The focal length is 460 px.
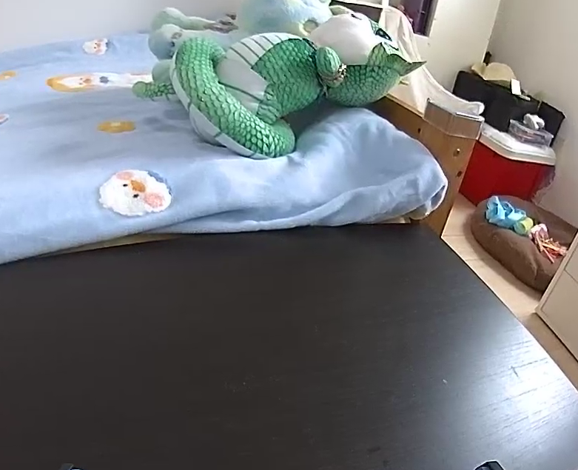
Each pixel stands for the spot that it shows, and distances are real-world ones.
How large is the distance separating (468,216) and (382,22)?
0.762 metres

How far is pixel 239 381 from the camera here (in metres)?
0.345

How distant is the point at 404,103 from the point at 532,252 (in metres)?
0.847

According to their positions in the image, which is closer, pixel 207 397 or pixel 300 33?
pixel 207 397

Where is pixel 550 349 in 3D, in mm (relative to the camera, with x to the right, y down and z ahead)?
(704, 269, 1048)

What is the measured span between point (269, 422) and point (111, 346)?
150 millimetres

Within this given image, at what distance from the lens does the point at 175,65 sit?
576mm

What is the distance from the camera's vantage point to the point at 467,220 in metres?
1.568

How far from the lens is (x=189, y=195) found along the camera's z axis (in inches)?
20.28

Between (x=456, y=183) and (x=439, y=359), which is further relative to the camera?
(x=456, y=183)

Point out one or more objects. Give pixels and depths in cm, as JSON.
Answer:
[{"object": "green plush dragon", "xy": [276, 88], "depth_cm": 61.5}, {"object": "pet cushion", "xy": [517, 243], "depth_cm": 130.8}, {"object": "dark table", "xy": [246, 362], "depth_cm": 36.3}, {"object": "red cooler", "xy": [505, 162], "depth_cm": 155.0}]

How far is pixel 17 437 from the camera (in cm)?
26.3

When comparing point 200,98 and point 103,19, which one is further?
point 103,19

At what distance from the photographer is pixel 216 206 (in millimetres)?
515

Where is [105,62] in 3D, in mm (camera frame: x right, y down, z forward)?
(-505, -517, 1167)

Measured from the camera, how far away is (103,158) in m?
0.590

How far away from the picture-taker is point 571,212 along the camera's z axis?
5.224ft

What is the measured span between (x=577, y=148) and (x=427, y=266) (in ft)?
4.746
